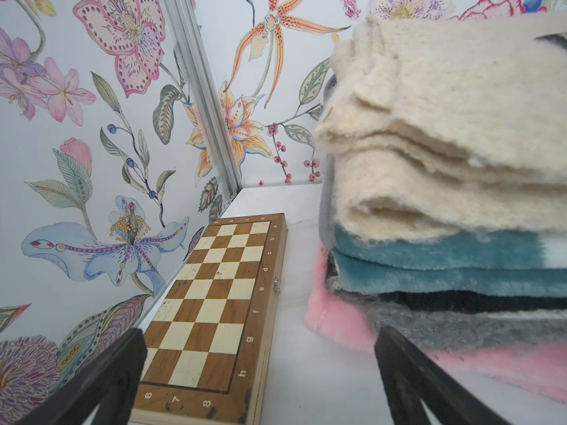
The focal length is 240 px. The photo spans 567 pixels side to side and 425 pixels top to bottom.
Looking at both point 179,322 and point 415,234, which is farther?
point 179,322

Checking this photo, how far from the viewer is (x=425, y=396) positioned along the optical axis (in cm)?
7.4

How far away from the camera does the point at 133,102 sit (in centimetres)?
34.0

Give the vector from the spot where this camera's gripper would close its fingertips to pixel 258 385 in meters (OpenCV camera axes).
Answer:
(-0.011, 0.076, 0.089)

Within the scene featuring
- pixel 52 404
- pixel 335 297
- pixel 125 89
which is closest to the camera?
pixel 52 404

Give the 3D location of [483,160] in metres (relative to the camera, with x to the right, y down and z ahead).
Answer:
(0.073, -0.018, 0.094)

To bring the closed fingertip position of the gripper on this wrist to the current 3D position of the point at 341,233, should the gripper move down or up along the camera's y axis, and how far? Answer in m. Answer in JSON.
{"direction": "up", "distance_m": 0.038}

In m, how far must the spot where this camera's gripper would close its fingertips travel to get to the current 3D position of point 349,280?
0.064

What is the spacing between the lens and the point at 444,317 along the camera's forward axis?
0.504 ft

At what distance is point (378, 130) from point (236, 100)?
439 mm

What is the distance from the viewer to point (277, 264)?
28.0cm

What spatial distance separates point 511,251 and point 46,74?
41.2cm

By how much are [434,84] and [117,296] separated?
40.0cm

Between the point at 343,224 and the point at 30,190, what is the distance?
0.316 m

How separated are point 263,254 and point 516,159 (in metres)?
0.233

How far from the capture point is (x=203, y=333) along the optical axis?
215mm

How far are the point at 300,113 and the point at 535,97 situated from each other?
0.390 m

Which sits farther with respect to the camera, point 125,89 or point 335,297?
point 125,89

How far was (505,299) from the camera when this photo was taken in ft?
0.432

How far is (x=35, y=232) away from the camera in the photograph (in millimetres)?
231

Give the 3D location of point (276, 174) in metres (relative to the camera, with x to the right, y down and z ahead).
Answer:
(-0.019, -0.081, 0.546)

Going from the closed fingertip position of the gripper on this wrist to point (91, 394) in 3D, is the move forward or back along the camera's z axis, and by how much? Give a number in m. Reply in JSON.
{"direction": "back", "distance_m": 0.032}

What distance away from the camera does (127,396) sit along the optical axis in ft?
0.267

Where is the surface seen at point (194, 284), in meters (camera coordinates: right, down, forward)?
(-0.103, 0.077, 0.267)

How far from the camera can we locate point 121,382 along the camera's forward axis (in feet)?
0.257

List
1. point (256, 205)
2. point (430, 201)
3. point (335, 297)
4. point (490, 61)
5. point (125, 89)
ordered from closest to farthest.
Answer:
point (430, 201) → point (490, 61) → point (335, 297) → point (125, 89) → point (256, 205)

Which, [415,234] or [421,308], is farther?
[421,308]
